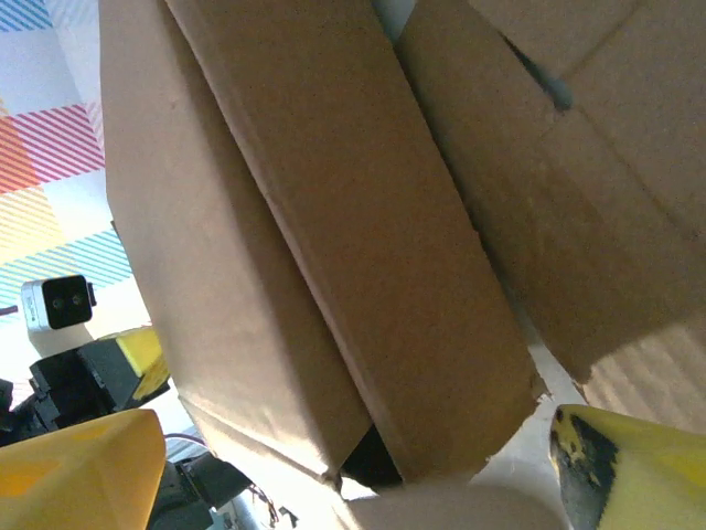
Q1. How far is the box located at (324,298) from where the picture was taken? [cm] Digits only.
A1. 8.9

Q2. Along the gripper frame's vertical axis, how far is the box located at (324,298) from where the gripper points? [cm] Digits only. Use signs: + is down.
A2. -2.7

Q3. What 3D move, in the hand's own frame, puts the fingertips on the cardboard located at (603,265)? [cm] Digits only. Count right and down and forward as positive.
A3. (6.0, -2.7, 2.5)

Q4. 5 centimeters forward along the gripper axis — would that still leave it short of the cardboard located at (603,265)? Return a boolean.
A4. False

